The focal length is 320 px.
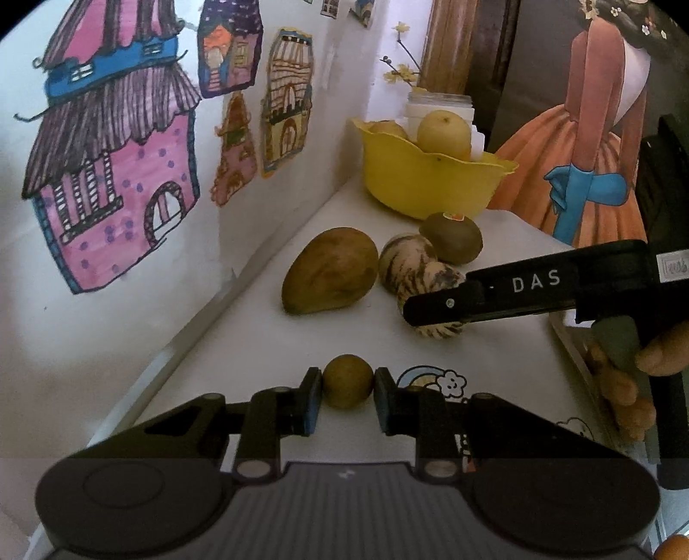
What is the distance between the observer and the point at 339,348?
0.636 ft

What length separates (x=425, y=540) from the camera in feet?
0.128

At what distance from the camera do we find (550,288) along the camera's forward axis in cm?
10.4

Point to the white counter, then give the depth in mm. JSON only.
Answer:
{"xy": [259, 366], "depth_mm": 170}

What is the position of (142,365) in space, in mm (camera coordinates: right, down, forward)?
(-86, 28, 113)

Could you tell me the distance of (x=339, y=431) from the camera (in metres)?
0.149

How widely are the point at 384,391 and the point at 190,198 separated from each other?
0.374ft

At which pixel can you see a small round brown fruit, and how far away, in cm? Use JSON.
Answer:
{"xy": [348, 381], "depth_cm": 14.3}

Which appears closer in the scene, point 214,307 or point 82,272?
point 82,272

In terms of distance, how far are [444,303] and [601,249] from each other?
82 mm

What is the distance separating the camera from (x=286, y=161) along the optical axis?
212mm

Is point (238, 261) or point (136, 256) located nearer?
point (136, 256)

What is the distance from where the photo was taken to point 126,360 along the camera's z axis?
103mm

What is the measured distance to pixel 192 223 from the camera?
0.129 metres

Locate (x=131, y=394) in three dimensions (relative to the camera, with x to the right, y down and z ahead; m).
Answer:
(-0.104, 0.046, 0.124)

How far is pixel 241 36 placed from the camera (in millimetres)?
108

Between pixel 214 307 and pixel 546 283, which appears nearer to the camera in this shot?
pixel 546 283

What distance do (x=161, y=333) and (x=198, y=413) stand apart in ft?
0.189

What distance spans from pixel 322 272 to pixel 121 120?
0.461ft
